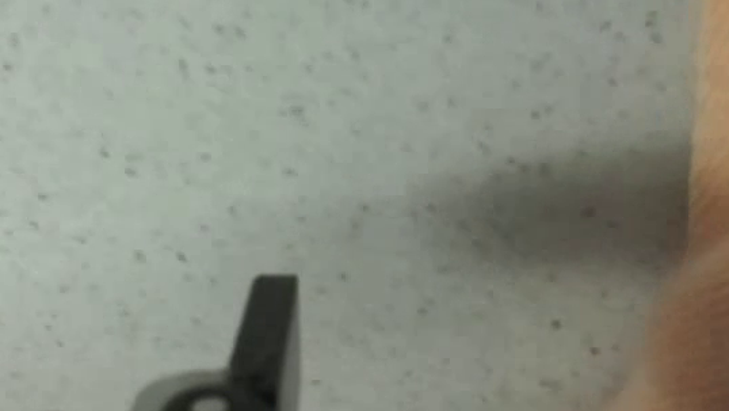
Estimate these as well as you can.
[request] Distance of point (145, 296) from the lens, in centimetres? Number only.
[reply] 22.8
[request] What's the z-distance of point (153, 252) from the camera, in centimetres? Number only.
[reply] 21.9
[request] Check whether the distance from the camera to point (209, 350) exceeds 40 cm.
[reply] nope
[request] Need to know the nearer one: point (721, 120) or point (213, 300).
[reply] point (721, 120)
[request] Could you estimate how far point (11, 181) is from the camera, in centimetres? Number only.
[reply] 21.3
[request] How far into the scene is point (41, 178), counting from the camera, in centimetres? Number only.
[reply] 21.1
